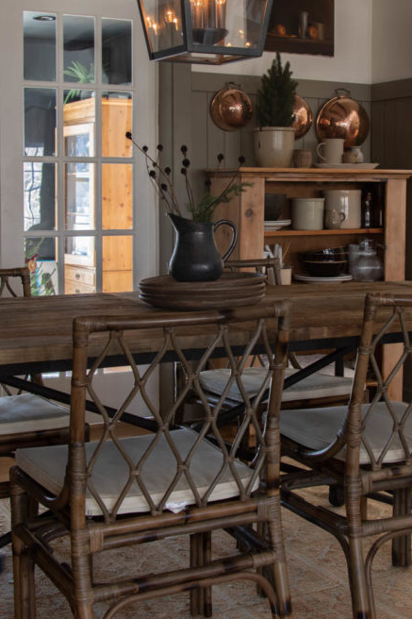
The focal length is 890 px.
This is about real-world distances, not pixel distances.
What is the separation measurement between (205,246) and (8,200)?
6.83 ft

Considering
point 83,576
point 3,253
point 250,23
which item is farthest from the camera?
point 3,253

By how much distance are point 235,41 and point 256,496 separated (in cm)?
106

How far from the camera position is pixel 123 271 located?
459cm

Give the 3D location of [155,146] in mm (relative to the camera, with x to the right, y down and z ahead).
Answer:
(-263, -838, 4557)

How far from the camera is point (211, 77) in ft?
15.0

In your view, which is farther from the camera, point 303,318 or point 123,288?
point 123,288

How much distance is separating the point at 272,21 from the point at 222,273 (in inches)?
99.1

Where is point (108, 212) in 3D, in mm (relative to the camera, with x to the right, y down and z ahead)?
(-494, -492, 4528)

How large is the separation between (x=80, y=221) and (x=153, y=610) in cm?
234

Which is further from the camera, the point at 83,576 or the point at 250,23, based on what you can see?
the point at 250,23

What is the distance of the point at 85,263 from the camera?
4500 millimetres

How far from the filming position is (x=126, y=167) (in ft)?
14.9

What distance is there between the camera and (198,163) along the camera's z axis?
458 centimetres

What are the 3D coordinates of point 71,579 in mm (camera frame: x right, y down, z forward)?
(-268, 537, 1833)

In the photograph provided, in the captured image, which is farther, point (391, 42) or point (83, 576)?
point (391, 42)

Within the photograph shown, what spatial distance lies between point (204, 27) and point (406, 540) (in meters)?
1.69

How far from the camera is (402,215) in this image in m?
4.63

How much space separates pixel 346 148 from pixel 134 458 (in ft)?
10.7

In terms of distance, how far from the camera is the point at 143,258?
458 cm

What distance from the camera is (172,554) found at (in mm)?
2976

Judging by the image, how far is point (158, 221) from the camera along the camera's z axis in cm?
456

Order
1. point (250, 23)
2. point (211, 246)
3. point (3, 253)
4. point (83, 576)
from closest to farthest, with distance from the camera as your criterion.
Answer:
point (83, 576), point (250, 23), point (211, 246), point (3, 253)
